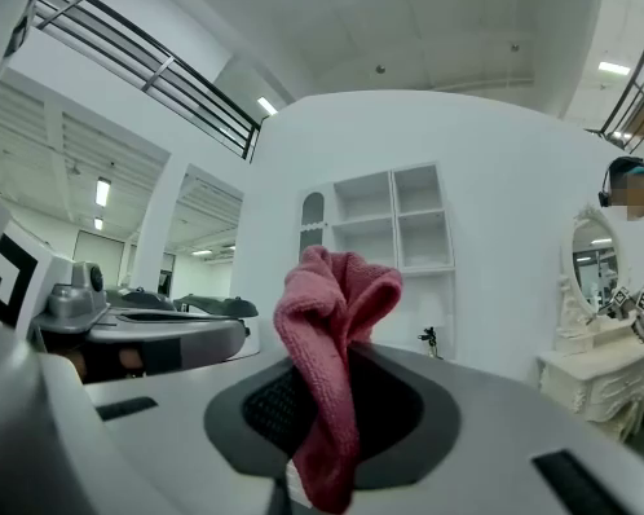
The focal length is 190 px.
Given the cloth at (331, 351) and the point at (388, 340), the farther one from the lens is the point at (388, 340).
The camera's distance to the point at (444, 172) comes out to 35.9 inches.
The estimated depth of the point at (214, 265) from the camera is 171.1 inches.
The distance from the point at (238, 168) to the cloth at (331, 351) is 86.7 inches.
